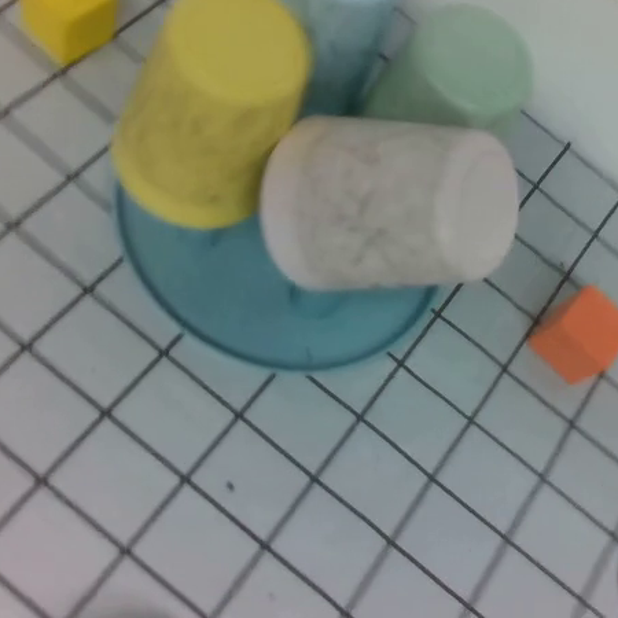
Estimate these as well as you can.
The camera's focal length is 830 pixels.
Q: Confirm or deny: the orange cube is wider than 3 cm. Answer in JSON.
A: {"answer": true}
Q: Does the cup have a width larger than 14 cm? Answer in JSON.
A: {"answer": false}
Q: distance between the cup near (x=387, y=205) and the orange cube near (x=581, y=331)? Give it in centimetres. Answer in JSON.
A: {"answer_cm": 19.1}
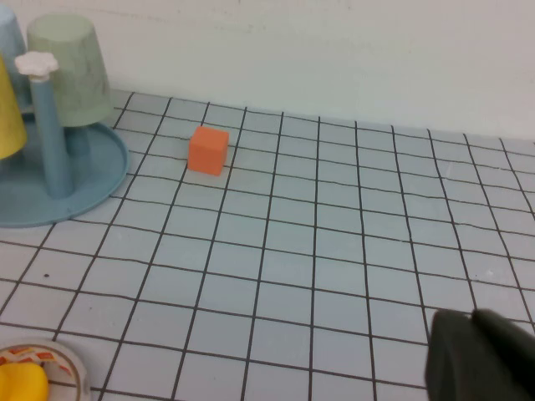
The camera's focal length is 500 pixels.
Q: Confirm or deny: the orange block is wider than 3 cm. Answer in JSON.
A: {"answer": true}
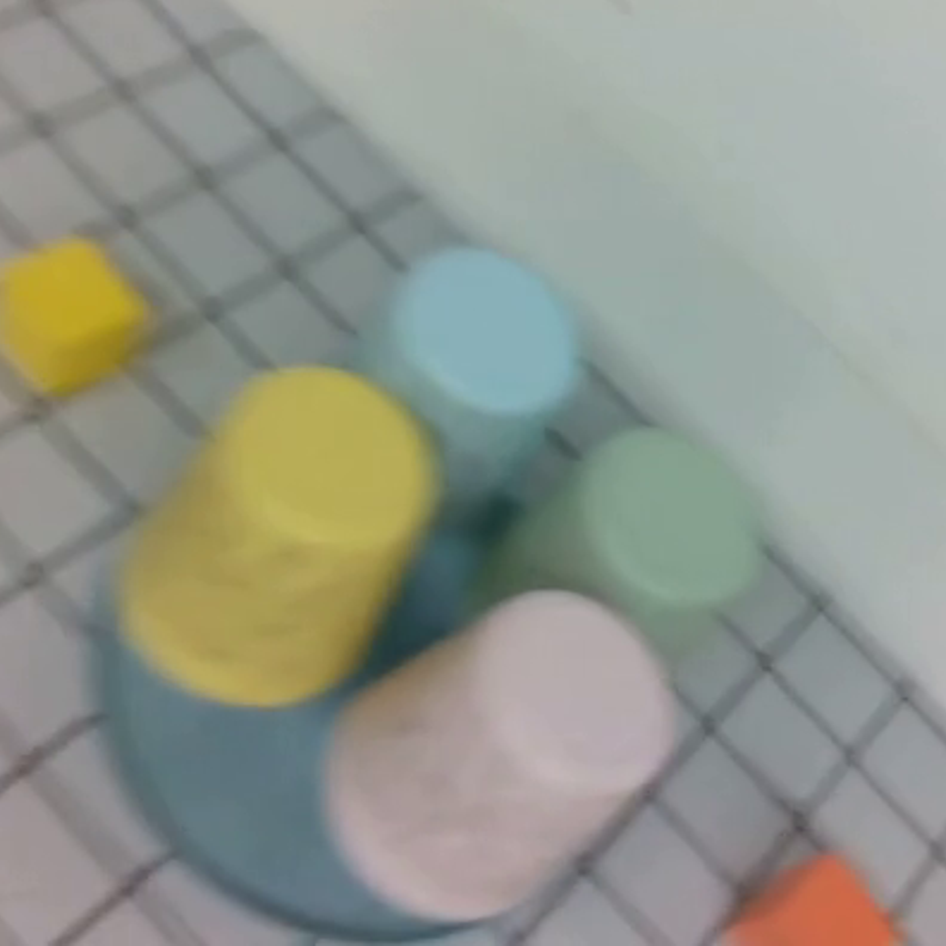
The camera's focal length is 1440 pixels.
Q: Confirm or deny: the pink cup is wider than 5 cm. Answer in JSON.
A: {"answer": true}
